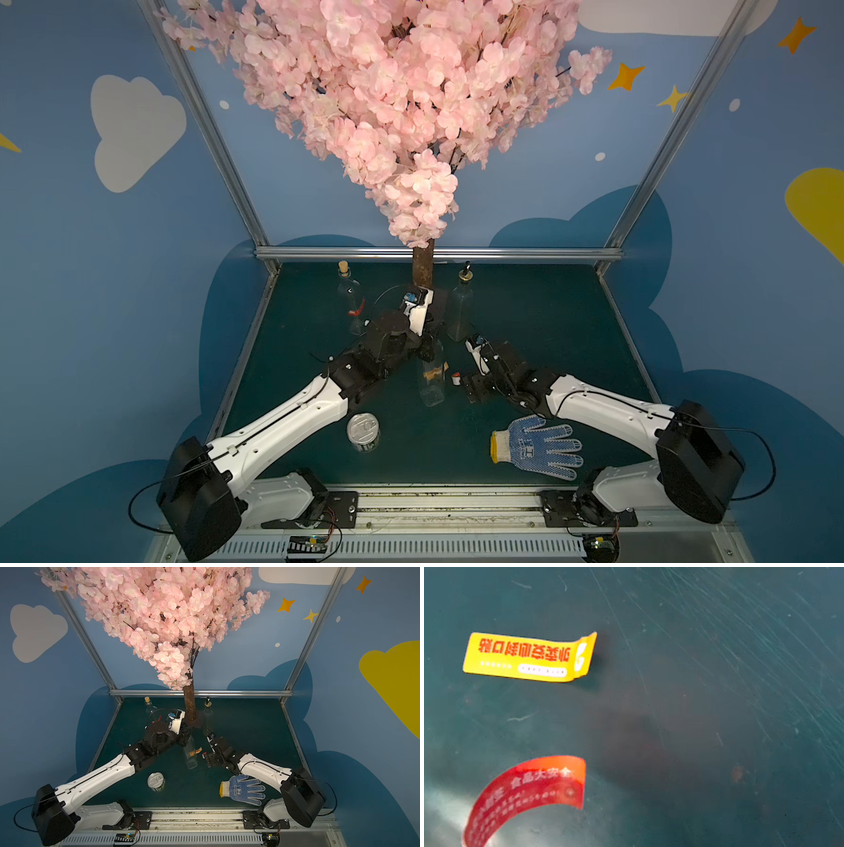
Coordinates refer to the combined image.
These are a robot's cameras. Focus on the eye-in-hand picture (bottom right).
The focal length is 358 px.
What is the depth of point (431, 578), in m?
0.206
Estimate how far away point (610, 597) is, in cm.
20.0
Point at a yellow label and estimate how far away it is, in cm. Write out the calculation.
Pixel: (529, 658)
Edge pixels: (530, 638), (530, 679)
Apparent size = 679 - 638 = 41 px
Physical size ~ 2.1 cm
Depth = focal length * physical size / apparent size = 358 * 2.1 / 41 = 18.3 cm
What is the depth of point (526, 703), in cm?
19.0
